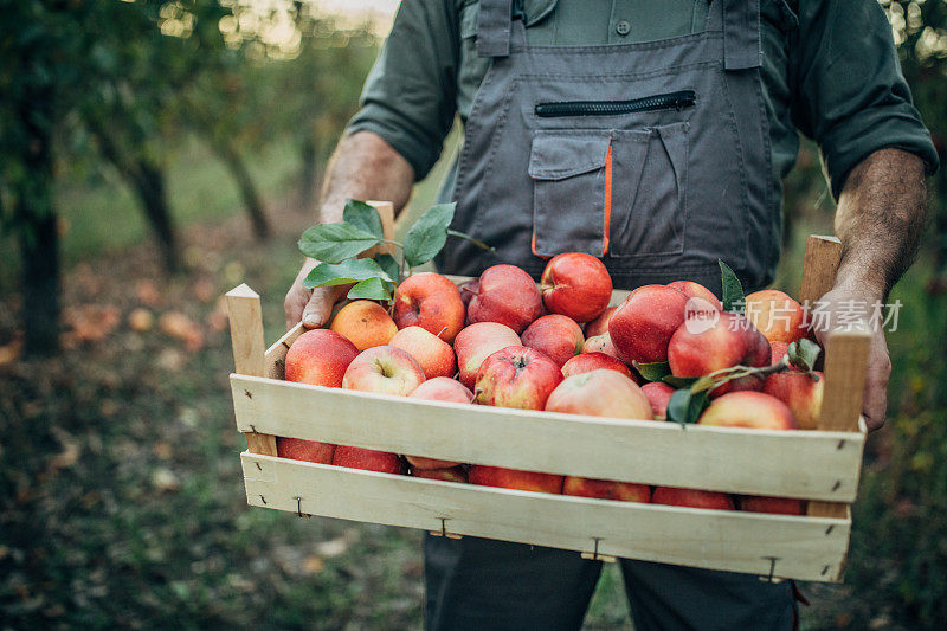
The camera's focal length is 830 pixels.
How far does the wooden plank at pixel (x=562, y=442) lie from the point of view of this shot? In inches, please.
Estimated at 24.4 in.
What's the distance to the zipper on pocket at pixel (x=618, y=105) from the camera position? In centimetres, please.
84.4 cm, roughly.
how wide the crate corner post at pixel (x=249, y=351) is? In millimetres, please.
Around 25 mm, I'd say.
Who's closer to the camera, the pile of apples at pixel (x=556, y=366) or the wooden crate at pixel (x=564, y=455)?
The wooden crate is nearer the lens.
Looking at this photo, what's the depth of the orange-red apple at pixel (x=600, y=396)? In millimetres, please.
638 mm from the camera.
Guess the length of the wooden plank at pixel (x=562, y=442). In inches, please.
I make the wooden plank at pixel (x=562, y=442) about 18.3 in.
